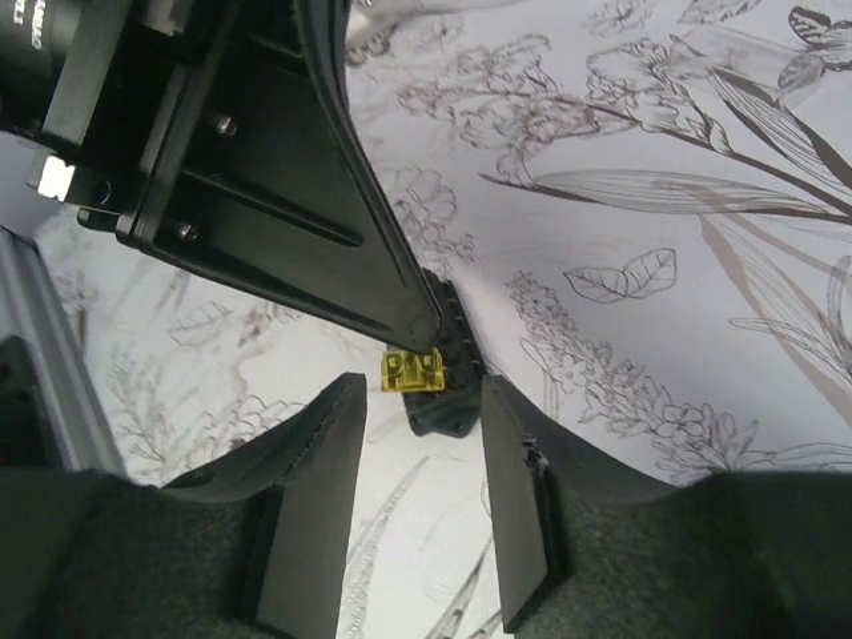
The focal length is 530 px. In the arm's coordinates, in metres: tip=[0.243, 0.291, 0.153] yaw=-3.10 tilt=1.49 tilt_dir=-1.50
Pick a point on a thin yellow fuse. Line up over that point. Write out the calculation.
Thin yellow fuse: at (406, 372)
Going straight down, the gripper lands at: (418, 397)
Gap right in the image ≈ -0.003 m
Gap up in the image ≈ 0.008 m
Image right, in the arm's axes = (cos(yaw), sin(yaw)) = (cos(-3.10), sin(-3.10)) = (-0.999, -0.042)
Image up, in the arm's axes = (-sin(yaw), cos(yaw)) = (0.042, -0.999)
Move = gap right × image right + gap up × image up = -0.003 × (-0.999, -0.042) + 0.008 × (0.042, -0.999) = (0.003, -0.008) m
Target = tip + move = (0.243, 0.291) + (0.003, -0.008) = (0.246, 0.283) m
Distance to move = √(0.003² + (-0.008)²) = 0.009 m
Lined up already (within 0.02 m)? 0.009 < 0.02, so yes
